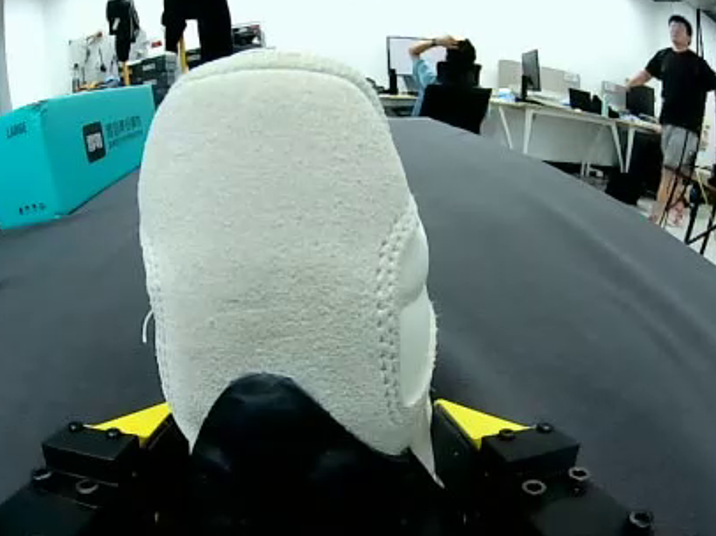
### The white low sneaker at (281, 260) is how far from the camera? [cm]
6.6 cm

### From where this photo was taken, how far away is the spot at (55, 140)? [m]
0.327 m

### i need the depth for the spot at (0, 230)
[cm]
33.5 cm

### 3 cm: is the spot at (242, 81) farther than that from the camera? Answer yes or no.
Yes

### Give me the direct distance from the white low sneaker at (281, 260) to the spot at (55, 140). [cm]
46.8 cm

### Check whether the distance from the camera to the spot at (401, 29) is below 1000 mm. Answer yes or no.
No

